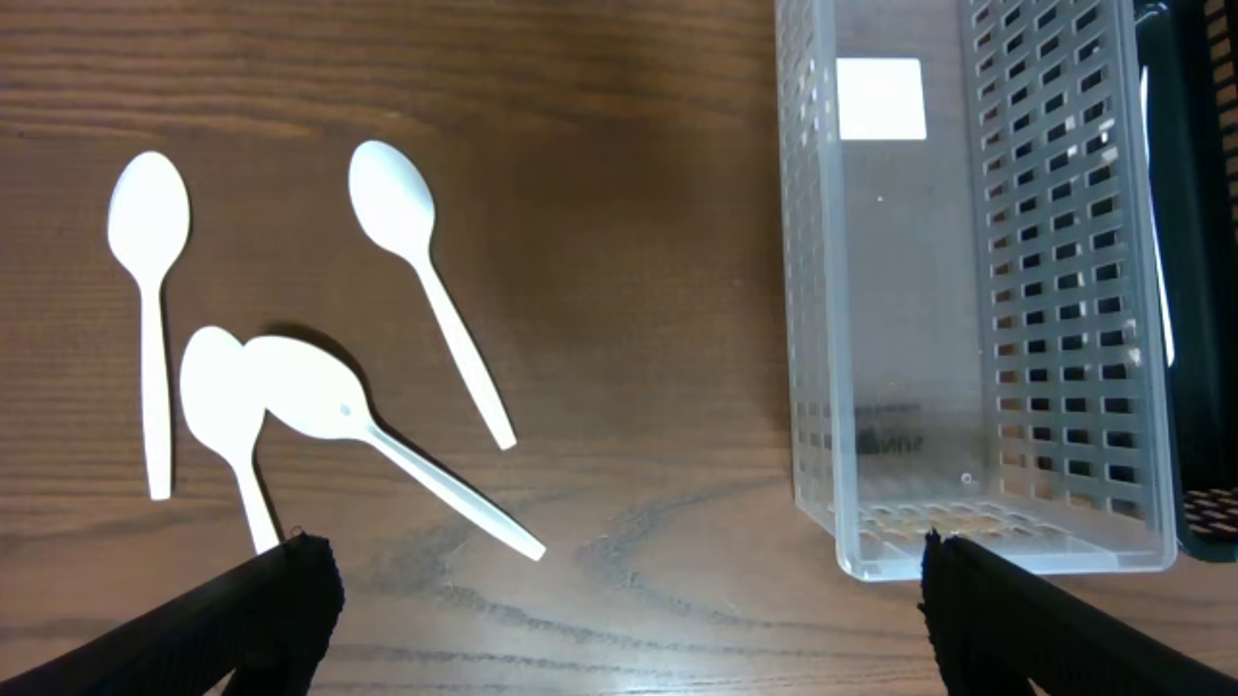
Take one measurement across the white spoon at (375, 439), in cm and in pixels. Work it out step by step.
Physical size ≈ 17.4 cm
Edges: (247, 343), (537, 560)
Apparent size = √((537 - 247)² + (560 - 343)²) = 362 px
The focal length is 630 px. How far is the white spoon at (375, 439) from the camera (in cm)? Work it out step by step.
Depth = focal length × physical size / apparent size = 630 × 17.4 / 362 = 30.3 cm
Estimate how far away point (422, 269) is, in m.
0.31
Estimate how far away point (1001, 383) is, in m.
0.31
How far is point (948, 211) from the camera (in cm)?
32.8
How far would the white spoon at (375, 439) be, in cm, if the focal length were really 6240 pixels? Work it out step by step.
Depth = focal length × physical size / apparent size = 6240 × 17.4 / 362 = 299.9 cm
